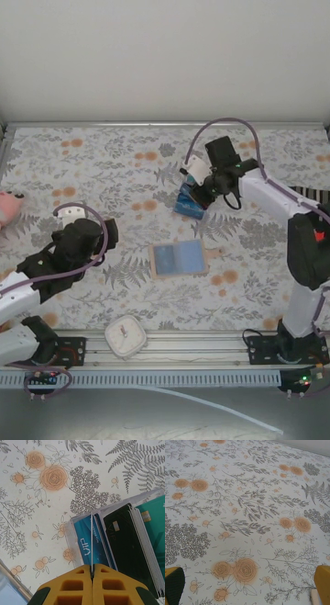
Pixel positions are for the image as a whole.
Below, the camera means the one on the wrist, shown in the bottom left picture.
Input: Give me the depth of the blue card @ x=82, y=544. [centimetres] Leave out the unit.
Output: 15.4
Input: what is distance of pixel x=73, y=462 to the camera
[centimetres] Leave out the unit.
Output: 20.9
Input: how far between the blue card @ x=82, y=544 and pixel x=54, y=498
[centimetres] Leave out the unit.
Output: 9.0
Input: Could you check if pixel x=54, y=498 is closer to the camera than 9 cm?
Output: No
